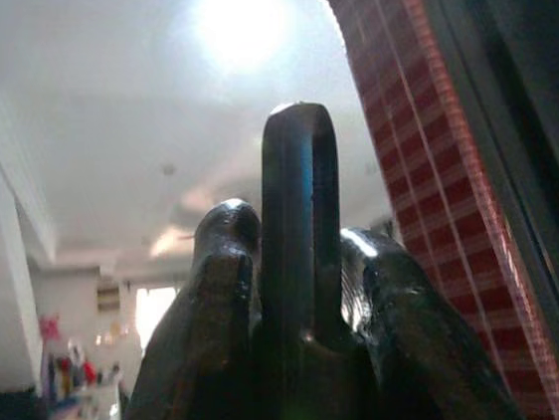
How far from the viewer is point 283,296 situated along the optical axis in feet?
0.231

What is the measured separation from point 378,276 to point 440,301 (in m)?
0.011

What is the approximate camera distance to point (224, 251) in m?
0.069

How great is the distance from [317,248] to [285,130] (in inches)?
0.91

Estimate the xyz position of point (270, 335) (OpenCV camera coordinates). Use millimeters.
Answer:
(-2, 22, 70)

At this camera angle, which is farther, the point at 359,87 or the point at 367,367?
the point at 359,87

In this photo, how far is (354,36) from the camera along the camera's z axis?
817 millimetres

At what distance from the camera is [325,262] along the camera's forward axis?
0.072 meters

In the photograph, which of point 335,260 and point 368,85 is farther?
point 368,85

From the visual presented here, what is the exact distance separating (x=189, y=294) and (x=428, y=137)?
0.685 meters

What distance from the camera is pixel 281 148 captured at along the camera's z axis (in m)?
0.077

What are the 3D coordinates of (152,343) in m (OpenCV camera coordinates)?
(-0.019, 0.020, 0.061)

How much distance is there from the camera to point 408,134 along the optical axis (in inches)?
28.38

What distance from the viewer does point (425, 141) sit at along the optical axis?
687 mm

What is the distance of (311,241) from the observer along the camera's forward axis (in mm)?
72

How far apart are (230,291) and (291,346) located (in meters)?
0.015

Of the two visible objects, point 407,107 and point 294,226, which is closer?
point 294,226

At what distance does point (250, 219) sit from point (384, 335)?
0.047 metres

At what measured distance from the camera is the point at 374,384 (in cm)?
6.5

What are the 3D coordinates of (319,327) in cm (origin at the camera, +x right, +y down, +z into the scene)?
(0.7, 2.0, 6.8)
